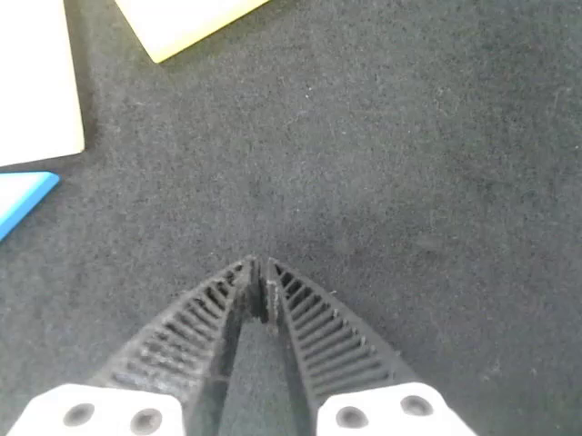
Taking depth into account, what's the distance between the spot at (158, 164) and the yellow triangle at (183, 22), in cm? Approximately 4.9 centimetres.
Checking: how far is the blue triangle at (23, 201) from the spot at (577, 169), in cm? Approximately 18.3 centimetres.
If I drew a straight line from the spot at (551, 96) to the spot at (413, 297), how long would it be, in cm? Approximately 8.4 centimetres.
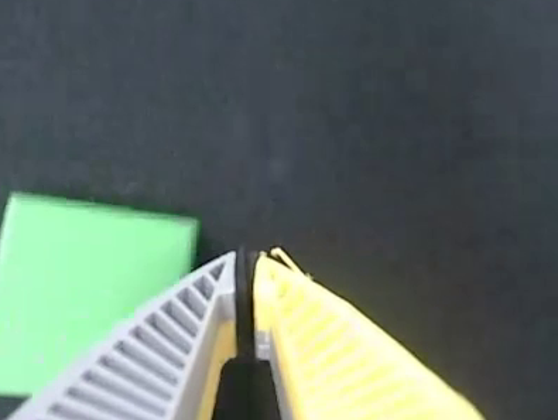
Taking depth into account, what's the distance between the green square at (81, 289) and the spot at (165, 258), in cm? Approximately 1.7 centimetres.
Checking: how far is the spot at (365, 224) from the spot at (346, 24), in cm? Approximately 4.5 centimetres.
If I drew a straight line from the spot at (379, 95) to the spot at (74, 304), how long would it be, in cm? Approximately 7.8 centimetres.
